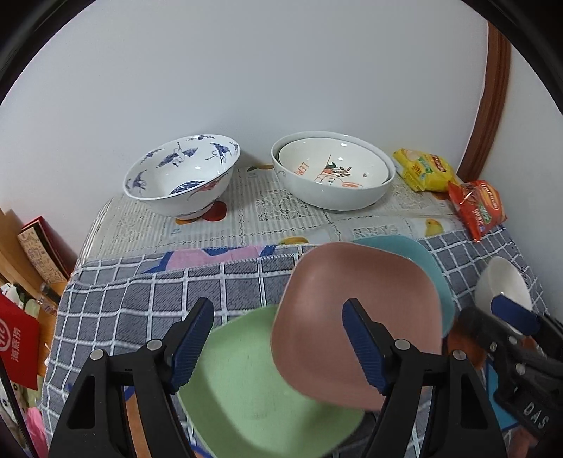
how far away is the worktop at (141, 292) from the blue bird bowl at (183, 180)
21.4 centimeters
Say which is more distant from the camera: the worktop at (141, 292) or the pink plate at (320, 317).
the worktop
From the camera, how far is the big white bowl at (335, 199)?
26.7 centimeters
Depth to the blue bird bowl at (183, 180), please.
34.1 centimeters
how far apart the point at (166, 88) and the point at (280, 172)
25.4 centimeters
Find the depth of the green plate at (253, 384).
16.3 centimeters
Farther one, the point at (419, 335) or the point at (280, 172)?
the point at (280, 172)
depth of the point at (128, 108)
25.8 centimeters
